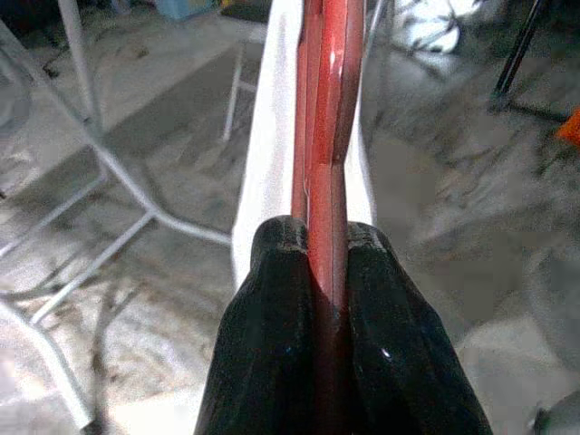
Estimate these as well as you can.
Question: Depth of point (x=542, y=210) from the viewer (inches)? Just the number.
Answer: 39.8

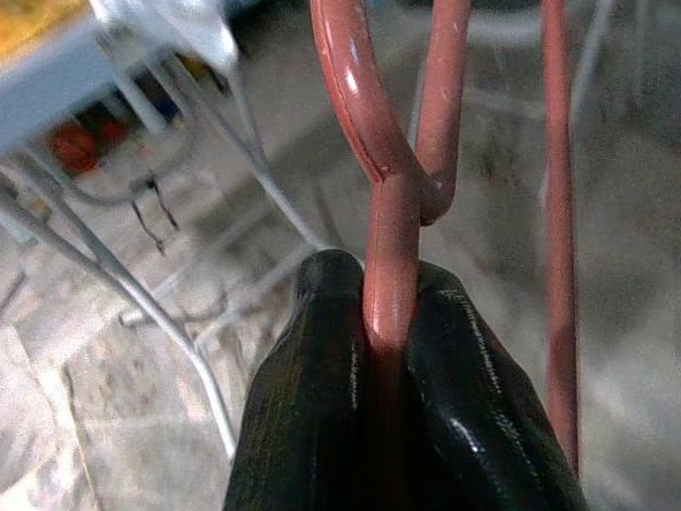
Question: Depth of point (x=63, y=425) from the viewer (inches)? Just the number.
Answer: 44.0

